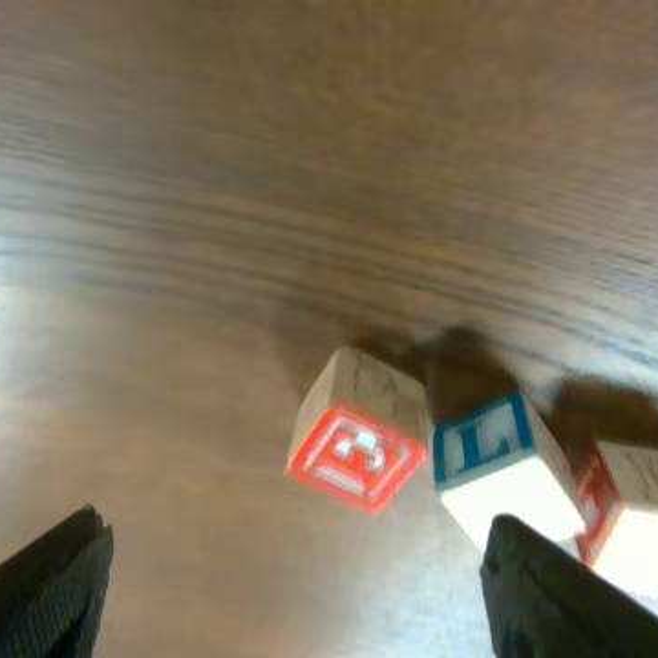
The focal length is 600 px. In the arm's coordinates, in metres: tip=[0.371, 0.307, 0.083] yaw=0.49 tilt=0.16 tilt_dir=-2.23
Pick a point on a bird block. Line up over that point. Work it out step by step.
Bird block: pixel (364, 426)
Going straight down, the gripper lands at: (341, 299)
Offset right in the picture ≈ 0.010 m
Offset up in the picture ≈ -0.022 m
Picture right, in the arm's axes = (cos(yaw), sin(yaw)) = (cos(0.49), sin(0.49)) = (0.882, 0.471)
Picture up, in the arm's axes = (-sin(yaw), cos(yaw)) = (-0.471, 0.882)
Move = offset right * picture right + offset up * picture up = 0.010 * (0.882, 0.471) + (-0.022) * (-0.471, 0.882) = (0.019, -0.015) m
Goal = tip + move = (0.371, 0.307) + (0.019, -0.015) = (0.390, 0.292) m
Length of the move = sqrt(0.019^2 + (-0.015)^2) = 0.024 m
Already lined up (within 0.02 m)? 0.024 >= 0.02, so no
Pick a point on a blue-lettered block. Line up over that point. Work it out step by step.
Blue-lettered block: pixel (499, 459)
Going straight down, the gripper lands at: (341, 299)
Offset right in the picture ≈ 0.047 m
Offset up in the picture ≈ -0.032 m
Picture right, in the arm's axes = (cos(yaw), sin(yaw)) = (cos(0.49), sin(0.49)) = (0.882, 0.471)
Picture up, in the arm's axes = (-sin(yaw), cos(yaw)) = (-0.471, 0.882)
Move = offset right * picture right + offset up * picture up = 0.047 * (0.882, 0.471) + (-0.032) * (-0.471, 0.882) = (0.057, -0.006) m
Goal = tip + move = (0.371, 0.307) + (0.057, -0.006) = (0.428, 0.301) m
Length of the move = sqrt(0.057^2 + (-0.006)^2) = 0.057 m
Already lined up (within 0.02 m)? 0.057 >= 0.02, so no
